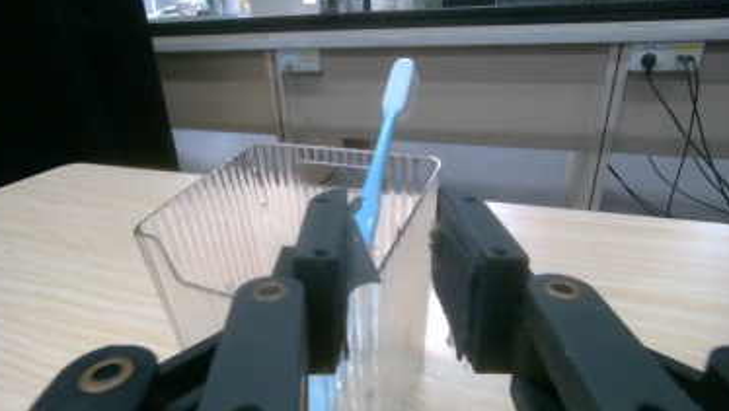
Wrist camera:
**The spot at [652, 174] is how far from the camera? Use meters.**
About 1.795 meters.

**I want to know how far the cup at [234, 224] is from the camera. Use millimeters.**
Estimated at 225 millimeters.

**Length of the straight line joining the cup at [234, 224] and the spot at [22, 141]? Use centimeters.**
~129.0 centimeters

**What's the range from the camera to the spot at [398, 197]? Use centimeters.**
Depth: 21.7 centimeters.

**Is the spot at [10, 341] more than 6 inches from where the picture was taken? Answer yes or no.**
yes

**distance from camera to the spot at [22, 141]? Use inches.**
Somewhere near 45.1 inches.

